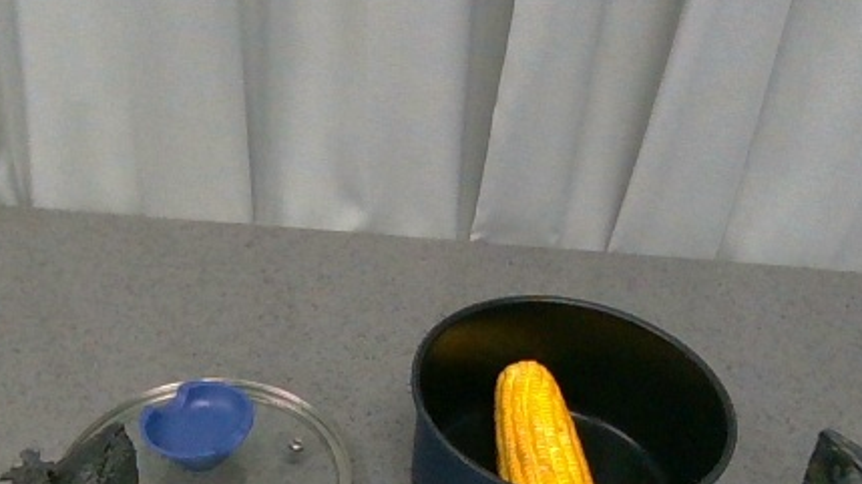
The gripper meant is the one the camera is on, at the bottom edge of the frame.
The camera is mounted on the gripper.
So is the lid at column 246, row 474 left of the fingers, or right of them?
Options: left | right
left

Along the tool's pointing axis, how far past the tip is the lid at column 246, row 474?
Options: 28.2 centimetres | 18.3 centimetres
28.2 centimetres

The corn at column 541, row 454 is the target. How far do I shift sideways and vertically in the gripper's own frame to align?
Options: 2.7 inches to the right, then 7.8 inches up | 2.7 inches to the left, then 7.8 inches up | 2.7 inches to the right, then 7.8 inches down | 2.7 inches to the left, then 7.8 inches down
2.7 inches to the right, then 7.8 inches down

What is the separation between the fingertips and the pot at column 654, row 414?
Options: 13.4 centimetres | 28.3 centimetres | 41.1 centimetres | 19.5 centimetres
41.1 centimetres

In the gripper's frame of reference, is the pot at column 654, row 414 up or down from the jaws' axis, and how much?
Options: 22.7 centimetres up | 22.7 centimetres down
22.7 centimetres down

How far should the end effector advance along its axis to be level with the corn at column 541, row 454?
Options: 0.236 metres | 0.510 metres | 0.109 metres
0.236 metres

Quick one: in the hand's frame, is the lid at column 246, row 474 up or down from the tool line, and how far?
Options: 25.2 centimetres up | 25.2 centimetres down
25.2 centimetres down

